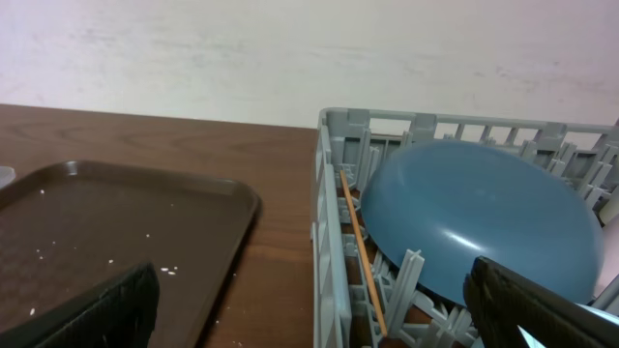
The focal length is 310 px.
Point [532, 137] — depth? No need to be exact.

46 centimetres

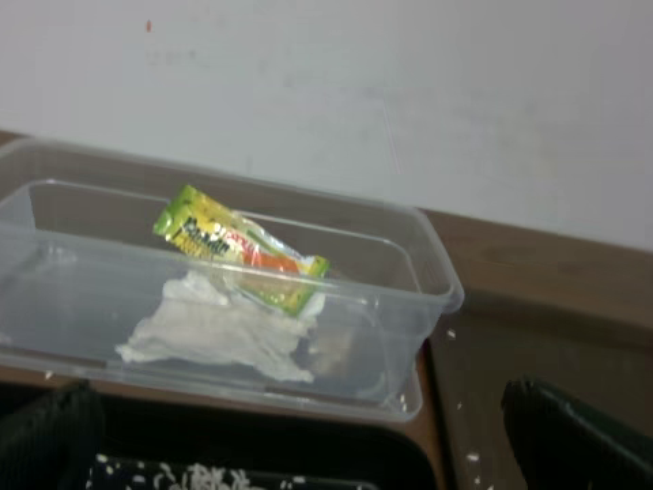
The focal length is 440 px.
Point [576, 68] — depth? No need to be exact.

56 centimetres

